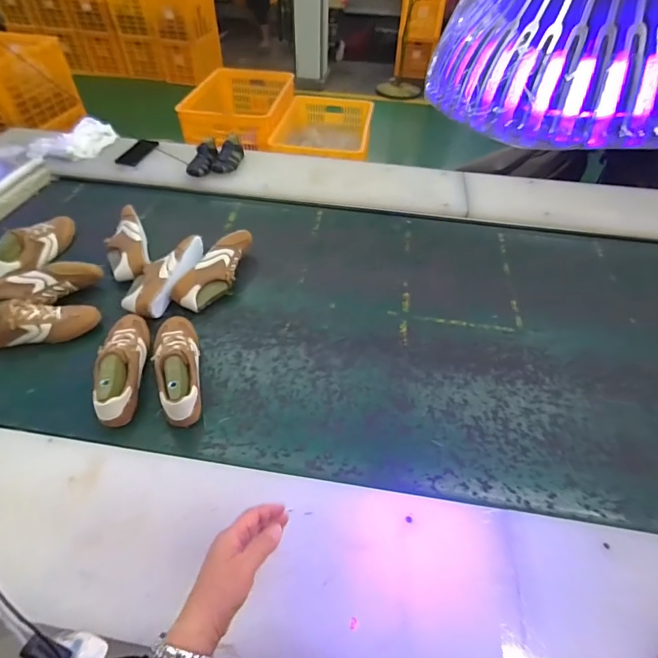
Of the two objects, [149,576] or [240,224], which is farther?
[240,224]

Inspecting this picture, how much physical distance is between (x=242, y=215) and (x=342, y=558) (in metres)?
0.99

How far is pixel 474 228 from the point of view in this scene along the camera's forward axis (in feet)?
3.69

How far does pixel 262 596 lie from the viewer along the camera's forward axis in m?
0.55

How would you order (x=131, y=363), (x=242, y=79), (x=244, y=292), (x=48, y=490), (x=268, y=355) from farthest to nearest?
(x=242, y=79)
(x=244, y=292)
(x=268, y=355)
(x=131, y=363)
(x=48, y=490)

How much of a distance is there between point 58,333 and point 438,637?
2.939 feet

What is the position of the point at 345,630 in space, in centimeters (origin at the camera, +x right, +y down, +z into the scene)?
(2.2, 39.2, 52.4)

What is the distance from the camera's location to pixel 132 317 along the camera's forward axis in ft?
2.92

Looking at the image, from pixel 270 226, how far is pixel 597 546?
1.06 metres

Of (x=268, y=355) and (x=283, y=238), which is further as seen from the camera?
(x=283, y=238)

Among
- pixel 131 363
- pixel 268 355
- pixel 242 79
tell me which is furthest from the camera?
pixel 242 79

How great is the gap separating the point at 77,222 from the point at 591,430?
1.42 meters

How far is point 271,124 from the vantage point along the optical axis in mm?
1876

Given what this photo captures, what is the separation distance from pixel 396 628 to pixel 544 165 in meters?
2.17

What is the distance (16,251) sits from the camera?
991mm

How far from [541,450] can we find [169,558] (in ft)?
2.14

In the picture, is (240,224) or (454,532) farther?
(240,224)

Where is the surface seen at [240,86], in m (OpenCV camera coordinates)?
(-0.503, -1.371, 2.277)

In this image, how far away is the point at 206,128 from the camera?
73.93 inches

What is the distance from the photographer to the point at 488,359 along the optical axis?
2.878 feet

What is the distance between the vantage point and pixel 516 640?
0.52m

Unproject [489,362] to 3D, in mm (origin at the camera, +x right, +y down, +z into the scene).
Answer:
(349, 72, 874)

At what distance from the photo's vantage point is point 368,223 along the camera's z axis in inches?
48.55
